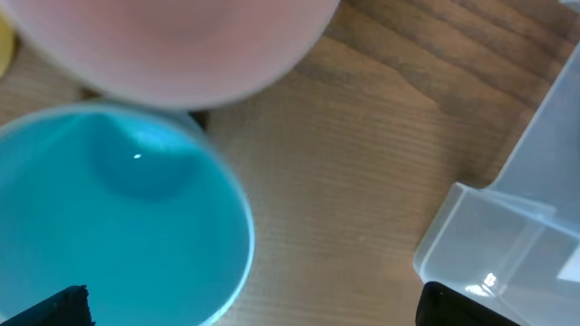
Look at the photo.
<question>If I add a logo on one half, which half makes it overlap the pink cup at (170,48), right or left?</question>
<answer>Left.</answer>
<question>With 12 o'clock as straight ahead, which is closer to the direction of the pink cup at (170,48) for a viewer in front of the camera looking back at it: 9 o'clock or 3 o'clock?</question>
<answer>3 o'clock.</answer>
